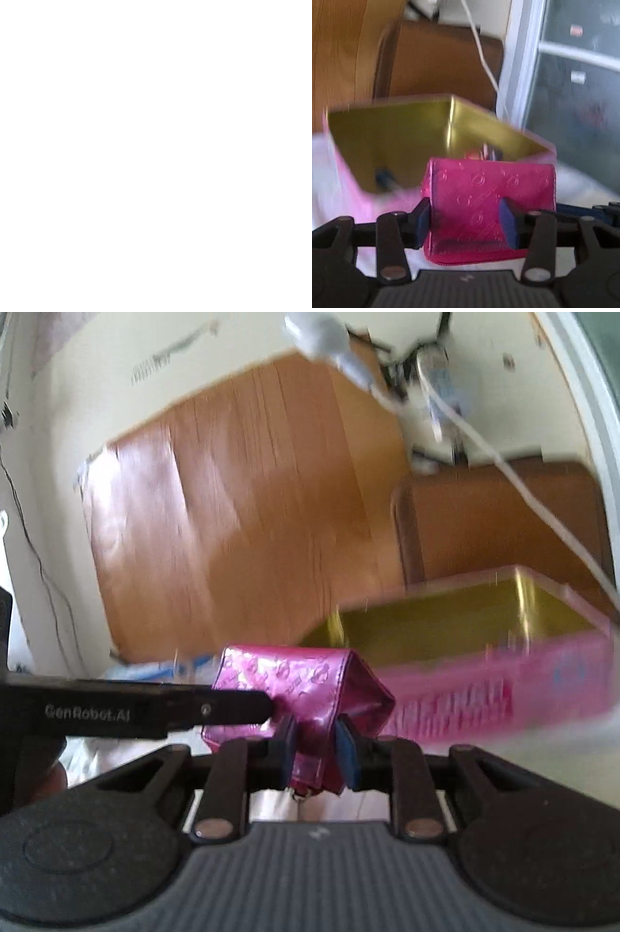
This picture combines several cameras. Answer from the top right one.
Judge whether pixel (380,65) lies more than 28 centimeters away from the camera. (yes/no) yes
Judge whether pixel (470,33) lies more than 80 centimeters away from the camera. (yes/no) no
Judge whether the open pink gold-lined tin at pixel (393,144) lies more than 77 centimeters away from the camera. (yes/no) no
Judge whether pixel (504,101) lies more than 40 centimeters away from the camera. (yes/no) yes
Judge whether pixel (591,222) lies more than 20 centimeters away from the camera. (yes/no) no
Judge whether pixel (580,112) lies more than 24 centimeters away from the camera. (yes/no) yes
